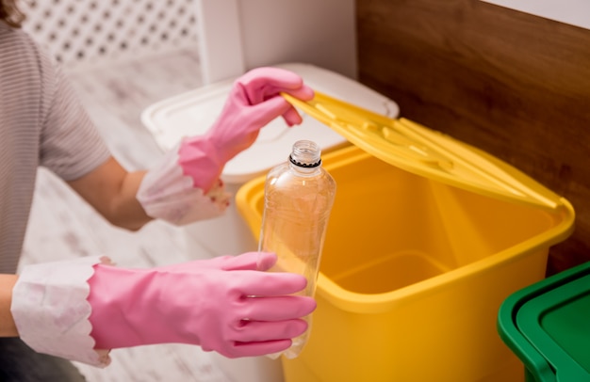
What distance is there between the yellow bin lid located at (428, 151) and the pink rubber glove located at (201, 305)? approx. 0.36 metres
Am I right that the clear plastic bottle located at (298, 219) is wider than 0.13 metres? no
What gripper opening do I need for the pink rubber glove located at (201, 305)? approx. 0.09 metres
